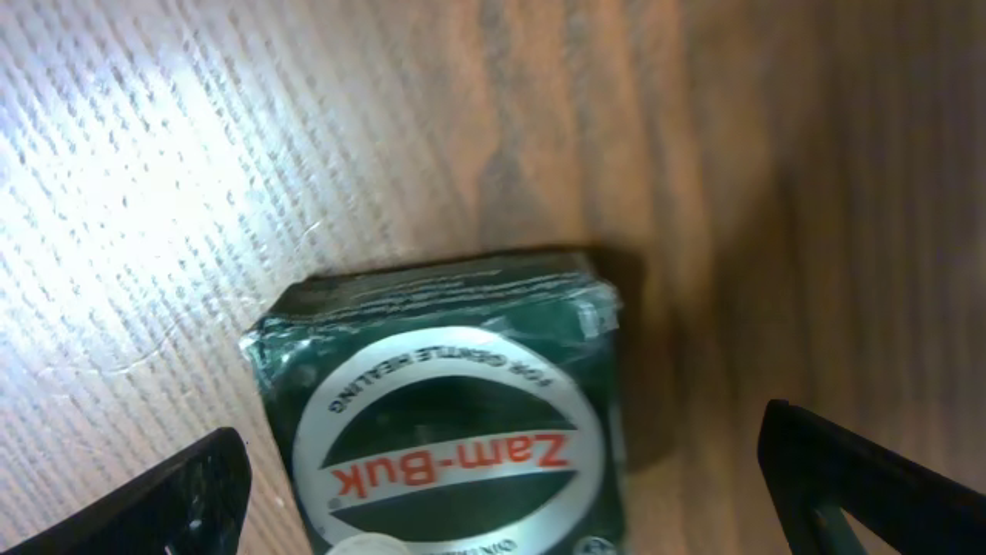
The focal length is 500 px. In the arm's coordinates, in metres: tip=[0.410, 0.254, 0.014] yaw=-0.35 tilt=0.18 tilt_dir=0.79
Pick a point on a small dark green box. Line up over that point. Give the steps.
Small dark green box: pixel (447, 403)
Where the gripper would land: (487, 459)
Error right in the image ≈ -0.007 m
Error up in the image ≈ 0.013 m
Image right, in the arm's axes = (cos(yaw), sin(yaw)) = (cos(-0.35), sin(-0.35)) = (0.939, -0.343)
Image up, in the arm's axes = (-sin(yaw), cos(yaw)) = (0.343, 0.939)
Move = error right · image right + error up · image up = -0.007 · (0.939, -0.343) + 0.013 · (0.343, 0.939) = (-0.002, 0.015) m
Target = tip + move = (0.410, 0.254) + (-0.002, 0.015) = (0.408, 0.269) m
Distance to move = √((-0.002)² + 0.015²) = 0.015 m
Lined up before the move (within 0.02 m)? 0.015 < 0.02, so yes
